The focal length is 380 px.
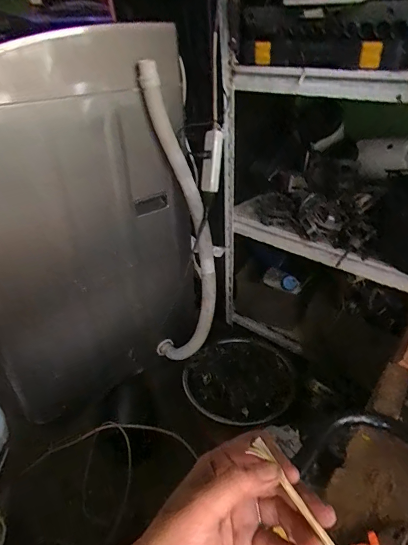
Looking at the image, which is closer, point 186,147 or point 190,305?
point 186,147

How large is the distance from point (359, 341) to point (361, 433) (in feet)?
1.605

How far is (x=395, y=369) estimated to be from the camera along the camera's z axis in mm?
672

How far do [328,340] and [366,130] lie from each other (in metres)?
0.608

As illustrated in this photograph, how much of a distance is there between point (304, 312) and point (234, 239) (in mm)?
303

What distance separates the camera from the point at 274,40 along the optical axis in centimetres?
82.1

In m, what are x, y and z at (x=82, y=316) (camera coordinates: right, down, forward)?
(-0.334, 0.121, 1.046)

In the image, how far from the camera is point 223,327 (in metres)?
1.302

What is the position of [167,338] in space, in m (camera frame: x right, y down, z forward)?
(-0.105, 0.190, 1.103)

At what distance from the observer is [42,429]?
105.6cm

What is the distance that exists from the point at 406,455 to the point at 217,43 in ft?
2.821

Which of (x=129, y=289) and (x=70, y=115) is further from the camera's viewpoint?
(x=129, y=289)

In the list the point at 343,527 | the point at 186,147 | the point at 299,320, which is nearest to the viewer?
the point at 343,527

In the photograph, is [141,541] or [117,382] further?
[117,382]

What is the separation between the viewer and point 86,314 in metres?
1.046

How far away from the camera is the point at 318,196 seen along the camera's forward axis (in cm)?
98.1

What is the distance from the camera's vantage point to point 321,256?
3.188ft

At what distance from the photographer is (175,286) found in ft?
3.483

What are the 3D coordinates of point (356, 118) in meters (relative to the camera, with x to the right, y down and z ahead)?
(0.422, -0.427, 1.053)

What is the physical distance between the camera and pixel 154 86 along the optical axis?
73.4 centimetres

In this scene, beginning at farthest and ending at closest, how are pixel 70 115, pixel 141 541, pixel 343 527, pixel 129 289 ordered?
pixel 129 289, pixel 70 115, pixel 343 527, pixel 141 541

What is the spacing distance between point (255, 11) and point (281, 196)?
0.437m

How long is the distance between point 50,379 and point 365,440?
834mm
